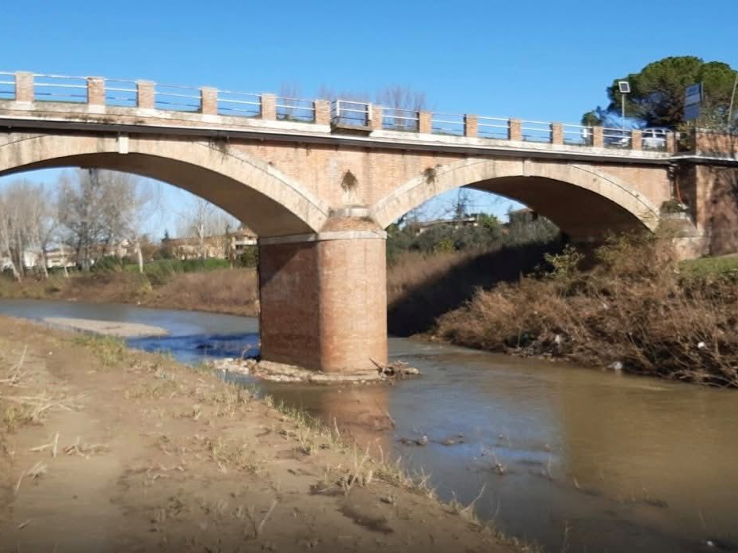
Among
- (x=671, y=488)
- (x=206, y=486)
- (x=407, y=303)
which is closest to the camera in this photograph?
(x=206, y=486)

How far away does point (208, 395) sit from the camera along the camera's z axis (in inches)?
458

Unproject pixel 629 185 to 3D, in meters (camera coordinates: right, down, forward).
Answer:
(7.73, -2.69, 24.66)

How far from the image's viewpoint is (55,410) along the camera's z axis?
9612 mm

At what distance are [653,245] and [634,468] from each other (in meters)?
13.9

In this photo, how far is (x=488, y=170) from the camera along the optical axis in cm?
2206

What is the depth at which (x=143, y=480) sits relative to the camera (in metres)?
6.99

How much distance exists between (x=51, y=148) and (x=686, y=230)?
1796cm

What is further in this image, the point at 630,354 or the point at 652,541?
the point at 630,354

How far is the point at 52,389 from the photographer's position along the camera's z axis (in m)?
11.0

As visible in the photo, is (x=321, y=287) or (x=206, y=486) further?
(x=321, y=287)

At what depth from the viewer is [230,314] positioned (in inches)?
1640

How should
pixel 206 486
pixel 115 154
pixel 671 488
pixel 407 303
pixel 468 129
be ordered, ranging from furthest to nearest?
pixel 407 303 > pixel 468 129 > pixel 115 154 > pixel 671 488 > pixel 206 486

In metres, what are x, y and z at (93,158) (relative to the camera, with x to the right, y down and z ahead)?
(-5.84, -2.50, 17.96)

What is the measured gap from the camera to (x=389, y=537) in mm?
5920

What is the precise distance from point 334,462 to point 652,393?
1100cm

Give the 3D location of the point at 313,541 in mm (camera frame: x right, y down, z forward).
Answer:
(-371, 1779, 5636)

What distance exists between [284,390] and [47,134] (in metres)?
7.04

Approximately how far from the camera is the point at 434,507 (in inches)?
278

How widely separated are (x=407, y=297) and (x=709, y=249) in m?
11.8

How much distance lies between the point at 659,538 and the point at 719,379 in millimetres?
11277

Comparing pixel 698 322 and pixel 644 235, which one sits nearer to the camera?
pixel 698 322

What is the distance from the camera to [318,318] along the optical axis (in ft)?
64.1
